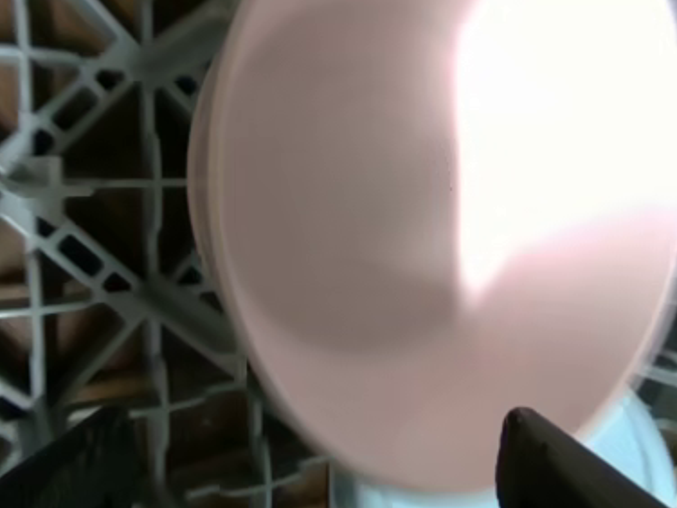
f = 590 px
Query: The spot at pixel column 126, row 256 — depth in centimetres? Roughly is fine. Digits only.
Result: 19
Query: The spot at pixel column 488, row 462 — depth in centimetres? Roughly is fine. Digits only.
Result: 15
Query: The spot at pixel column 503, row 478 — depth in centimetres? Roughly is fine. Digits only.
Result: 10
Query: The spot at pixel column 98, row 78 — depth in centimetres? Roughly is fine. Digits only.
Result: 18
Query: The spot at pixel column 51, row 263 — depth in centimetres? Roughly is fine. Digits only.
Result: 18
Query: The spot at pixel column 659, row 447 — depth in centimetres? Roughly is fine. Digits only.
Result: 19
